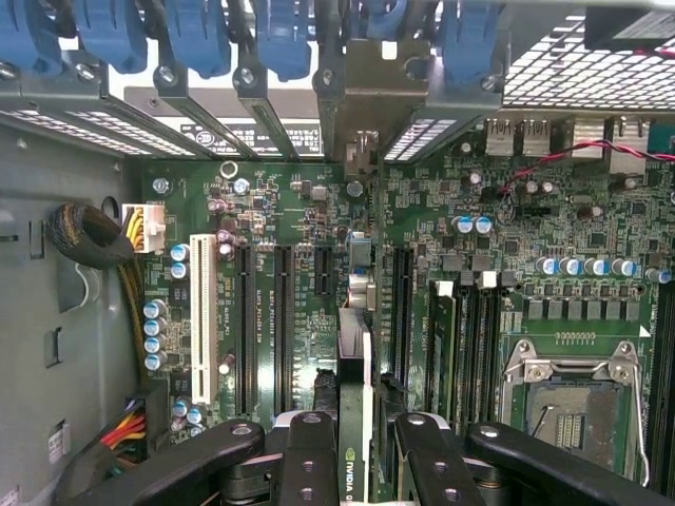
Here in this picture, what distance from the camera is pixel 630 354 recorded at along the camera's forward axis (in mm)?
223

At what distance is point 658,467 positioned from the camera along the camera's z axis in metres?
0.23

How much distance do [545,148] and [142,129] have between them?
0.578 feet

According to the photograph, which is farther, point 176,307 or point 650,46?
point 176,307

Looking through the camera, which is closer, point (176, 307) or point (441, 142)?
point (441, 142)

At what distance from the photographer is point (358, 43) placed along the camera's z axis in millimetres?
100

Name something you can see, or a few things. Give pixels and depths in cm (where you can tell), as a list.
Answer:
- CPU socket (565, 401): 22.4 cm
- gpu (353, 353)
- motherboard (315, 210): 21.6 cm

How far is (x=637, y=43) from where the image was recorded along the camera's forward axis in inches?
3.35

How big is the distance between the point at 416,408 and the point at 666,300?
14.6 centimetres

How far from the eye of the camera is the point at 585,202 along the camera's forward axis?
215 mm

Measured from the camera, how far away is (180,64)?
0.10 metres

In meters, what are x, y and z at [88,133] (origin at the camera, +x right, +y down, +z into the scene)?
(-0.089, -0.045, 0.148)

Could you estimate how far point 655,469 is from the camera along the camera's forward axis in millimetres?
227

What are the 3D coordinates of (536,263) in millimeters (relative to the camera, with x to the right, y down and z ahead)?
(105, 3, 218)

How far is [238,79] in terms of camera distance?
10.4 cm

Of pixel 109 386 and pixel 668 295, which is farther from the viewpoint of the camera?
pixel 668 295

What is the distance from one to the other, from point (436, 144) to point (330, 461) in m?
0.12

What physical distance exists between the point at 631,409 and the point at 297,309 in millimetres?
190
